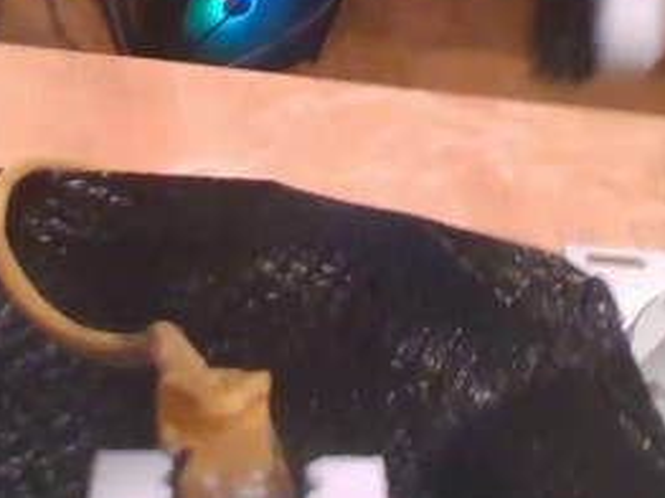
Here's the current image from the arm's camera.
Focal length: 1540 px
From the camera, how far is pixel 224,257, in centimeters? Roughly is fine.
52 centimeters
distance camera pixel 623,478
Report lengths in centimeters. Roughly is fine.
52 centimeters
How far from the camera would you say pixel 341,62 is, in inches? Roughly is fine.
83 inches
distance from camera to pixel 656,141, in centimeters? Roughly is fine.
80 centimeters
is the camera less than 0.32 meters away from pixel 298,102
No
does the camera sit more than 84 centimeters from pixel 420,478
No
